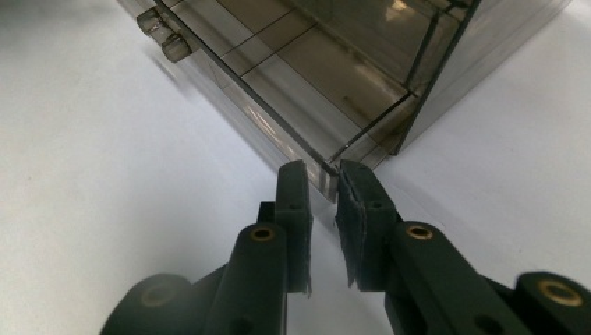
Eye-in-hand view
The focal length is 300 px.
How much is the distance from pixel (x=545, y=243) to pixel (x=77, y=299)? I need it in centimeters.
Roughly 18.2 cm in a straight line.
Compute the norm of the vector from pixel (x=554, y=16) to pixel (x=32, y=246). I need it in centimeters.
Approximately 26.6 cm.
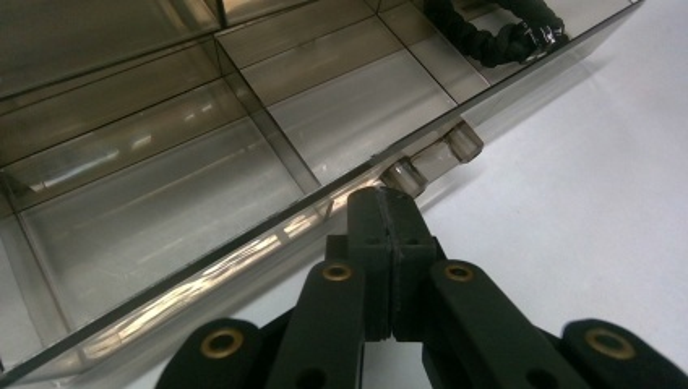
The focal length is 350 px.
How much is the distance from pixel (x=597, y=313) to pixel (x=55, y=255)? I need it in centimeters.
Roughly 17.3 cm in a straight line.
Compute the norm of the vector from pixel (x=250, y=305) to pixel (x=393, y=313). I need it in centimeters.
Approximately 4.4 cm.
